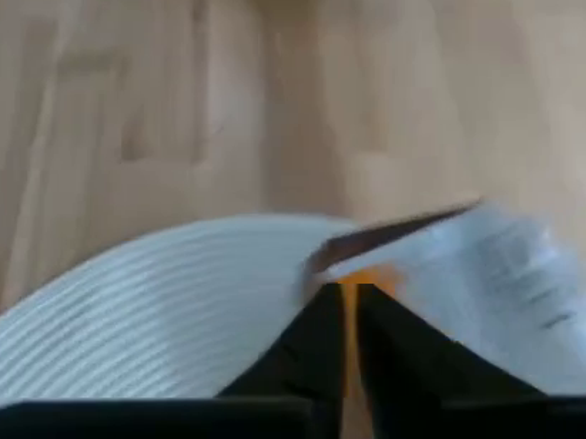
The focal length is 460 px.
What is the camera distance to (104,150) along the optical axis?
0.245m

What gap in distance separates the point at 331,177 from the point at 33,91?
0.554ft

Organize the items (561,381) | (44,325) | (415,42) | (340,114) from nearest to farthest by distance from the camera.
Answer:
1. (561,381)
2. (44,325)
3. (340,114)
4. (415,42)

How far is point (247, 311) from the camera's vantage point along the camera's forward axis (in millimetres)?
217

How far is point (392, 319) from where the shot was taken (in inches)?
3.20

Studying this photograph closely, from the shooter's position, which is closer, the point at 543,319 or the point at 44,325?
the point at 543,319

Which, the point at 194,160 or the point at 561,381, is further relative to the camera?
the point at 194,160

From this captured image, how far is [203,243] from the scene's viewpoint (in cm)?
22.8

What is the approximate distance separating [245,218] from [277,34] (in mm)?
128

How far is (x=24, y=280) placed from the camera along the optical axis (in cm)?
21.4

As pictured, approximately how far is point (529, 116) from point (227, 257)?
20.8cm

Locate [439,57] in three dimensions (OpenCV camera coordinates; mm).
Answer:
(96, -106, 296)

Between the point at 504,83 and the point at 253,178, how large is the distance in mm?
178

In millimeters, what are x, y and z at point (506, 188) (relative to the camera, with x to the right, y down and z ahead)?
(124, -18, 261)

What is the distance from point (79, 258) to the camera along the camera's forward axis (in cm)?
22.1

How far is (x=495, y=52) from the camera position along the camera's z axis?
30.3 centimetres

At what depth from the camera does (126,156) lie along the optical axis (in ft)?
0.804

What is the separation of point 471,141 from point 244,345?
0.578 ft

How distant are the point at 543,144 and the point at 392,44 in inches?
4.48

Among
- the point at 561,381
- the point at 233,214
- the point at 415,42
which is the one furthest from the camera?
the point at 415,42

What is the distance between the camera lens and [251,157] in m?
0.252

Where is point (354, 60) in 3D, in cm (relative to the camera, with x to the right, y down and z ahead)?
(3.9, -10.0, 28.7)

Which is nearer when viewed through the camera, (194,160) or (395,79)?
(194,160)
